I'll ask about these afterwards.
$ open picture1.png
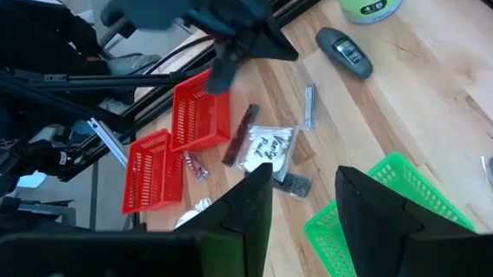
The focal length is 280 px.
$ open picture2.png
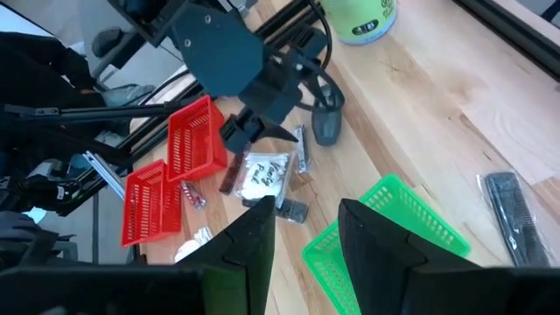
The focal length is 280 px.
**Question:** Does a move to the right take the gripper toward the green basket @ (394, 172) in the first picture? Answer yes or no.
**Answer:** Yes

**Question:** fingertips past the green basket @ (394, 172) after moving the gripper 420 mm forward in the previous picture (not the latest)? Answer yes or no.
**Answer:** Yes

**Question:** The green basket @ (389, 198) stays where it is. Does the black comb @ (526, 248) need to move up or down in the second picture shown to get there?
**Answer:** Up

